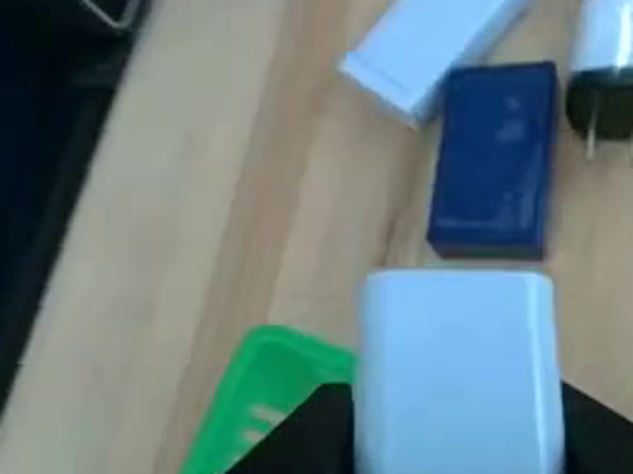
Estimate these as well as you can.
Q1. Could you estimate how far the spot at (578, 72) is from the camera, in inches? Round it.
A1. 9in.

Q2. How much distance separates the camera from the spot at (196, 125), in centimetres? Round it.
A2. 32cm.

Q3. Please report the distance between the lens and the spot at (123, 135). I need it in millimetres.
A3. 330mm.

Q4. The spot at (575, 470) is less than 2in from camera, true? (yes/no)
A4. No.

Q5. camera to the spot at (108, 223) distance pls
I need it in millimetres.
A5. 315mm.

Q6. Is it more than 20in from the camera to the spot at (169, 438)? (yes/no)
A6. No.

